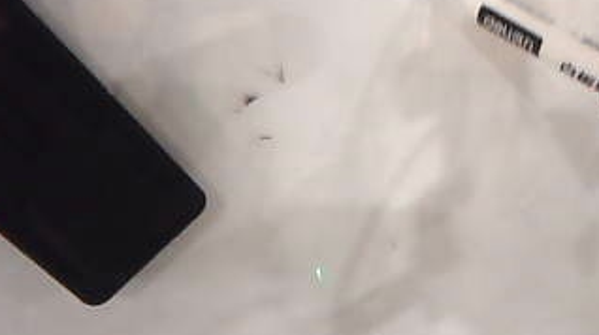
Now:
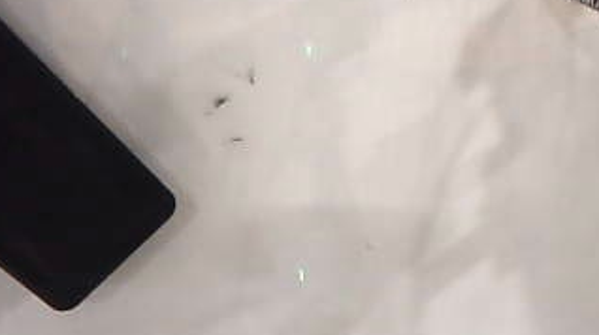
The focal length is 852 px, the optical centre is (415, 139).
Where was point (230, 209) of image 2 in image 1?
[257, 208]
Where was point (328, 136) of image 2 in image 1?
[355, 135]
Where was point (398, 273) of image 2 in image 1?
[422, 274]
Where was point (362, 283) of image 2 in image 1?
[386, 283]
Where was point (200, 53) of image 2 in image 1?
[230, 51]
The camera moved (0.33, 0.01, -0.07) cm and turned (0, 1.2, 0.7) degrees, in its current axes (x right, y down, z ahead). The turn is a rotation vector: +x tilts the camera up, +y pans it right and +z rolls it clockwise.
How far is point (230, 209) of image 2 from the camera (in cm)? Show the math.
In image 1: (257, 208)
Lens distortion: small
Corrected for the turn = (257, 208) rotated by (0, -1.2, -0.7) degrees = (239, 210)
Parallax in x = 239 - 230 = 9 px, too small to triangulate
Depth: about 31.1 cm
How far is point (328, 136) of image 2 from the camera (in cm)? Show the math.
In image 1: (355, 135)
Lens distortion: small
Corrected for the turn = (355, 135) rotated by (0, -1.2, -0.7) degrees = (337, 136)
Parallax in x = 337 - 328 = 9 px, too small to triangulate
Depth: about 32.9 cm
